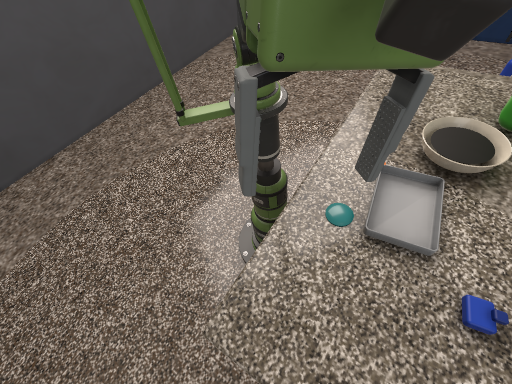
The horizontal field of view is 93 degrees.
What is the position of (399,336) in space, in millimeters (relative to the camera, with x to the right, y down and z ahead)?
(255, 256, 434)

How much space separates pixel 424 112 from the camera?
78.8 centimetres

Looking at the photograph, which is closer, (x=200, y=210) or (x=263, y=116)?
(x=263, y=116)

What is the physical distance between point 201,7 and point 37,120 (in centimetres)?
214.5

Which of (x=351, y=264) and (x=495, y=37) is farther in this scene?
(x=495, y=37)

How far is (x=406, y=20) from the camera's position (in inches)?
2.57

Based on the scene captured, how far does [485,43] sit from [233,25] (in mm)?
2935

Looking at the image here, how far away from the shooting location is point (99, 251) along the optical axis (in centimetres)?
153.8

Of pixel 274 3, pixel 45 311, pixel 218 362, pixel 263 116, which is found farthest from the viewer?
pixel 45 311

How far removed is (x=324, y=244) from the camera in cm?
55.4

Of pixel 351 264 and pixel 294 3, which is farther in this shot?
pixel 351 264

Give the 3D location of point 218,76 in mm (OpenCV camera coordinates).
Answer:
(-422, -1299, 2750)

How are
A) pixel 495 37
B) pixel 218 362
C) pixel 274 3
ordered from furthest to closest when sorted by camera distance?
pixel 495 37, pixel 218 362, pixel 274 3

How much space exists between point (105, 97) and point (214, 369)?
2.49 metres

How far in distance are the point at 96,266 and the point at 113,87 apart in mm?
1795

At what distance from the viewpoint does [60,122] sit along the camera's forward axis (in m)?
2.15

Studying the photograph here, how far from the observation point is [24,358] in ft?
3.98

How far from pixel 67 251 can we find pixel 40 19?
5.610 feet

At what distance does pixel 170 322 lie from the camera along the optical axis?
4.061 feet

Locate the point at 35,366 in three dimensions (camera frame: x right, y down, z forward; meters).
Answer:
(-1.070, 0.846, 1.186)

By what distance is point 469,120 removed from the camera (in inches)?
26.07

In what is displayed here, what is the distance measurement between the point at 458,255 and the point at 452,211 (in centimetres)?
11.2

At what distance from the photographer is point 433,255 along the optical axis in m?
0.51
